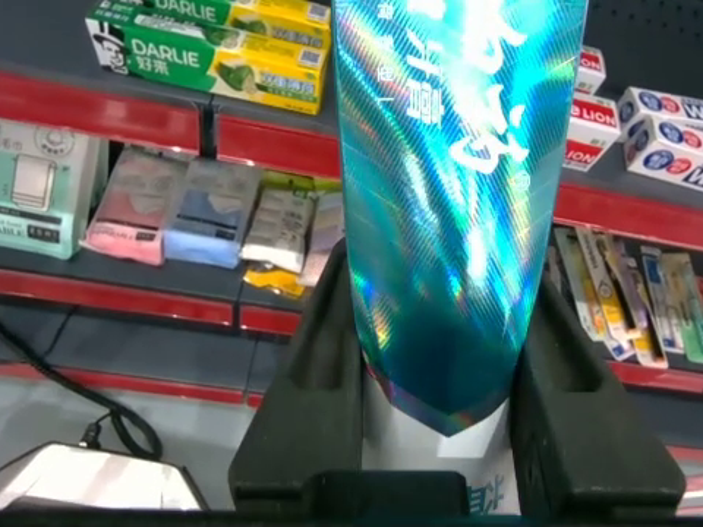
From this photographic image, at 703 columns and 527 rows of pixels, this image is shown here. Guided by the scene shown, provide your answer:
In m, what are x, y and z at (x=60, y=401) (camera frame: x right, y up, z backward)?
(-0.672, -0.322, -1.152)

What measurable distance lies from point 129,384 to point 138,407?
0.279 ft

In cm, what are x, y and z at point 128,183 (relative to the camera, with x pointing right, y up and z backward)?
(-37.6, 13.3, -83.3)

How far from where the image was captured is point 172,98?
0.425 meters

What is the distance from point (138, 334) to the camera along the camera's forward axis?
116.4 cm

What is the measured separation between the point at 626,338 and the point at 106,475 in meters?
1.002

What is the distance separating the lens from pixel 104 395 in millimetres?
1171

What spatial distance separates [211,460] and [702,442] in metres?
1.248

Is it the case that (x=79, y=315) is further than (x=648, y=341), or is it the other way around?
(x=79, y=315)

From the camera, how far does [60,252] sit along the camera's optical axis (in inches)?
30.73

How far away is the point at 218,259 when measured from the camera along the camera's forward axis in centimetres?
80.8

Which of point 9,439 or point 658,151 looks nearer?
point 658,151

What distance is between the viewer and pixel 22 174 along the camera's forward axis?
2.481 ft

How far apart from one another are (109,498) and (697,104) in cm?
107.8

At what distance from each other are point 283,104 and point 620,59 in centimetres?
44.8

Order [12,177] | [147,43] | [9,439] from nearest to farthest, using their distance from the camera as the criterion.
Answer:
1. [147,43]
2. [12,177]
3. [9,439]

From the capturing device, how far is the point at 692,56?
613mm

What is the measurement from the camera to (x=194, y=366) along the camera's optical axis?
1.148m

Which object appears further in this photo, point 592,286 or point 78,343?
point 78,343

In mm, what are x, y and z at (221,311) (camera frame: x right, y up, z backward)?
(-217, -81, -813)

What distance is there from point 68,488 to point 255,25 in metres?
0.905

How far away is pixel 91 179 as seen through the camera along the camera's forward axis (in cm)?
79.2

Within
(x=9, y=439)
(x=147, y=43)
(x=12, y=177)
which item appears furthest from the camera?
(x=9, y=439)
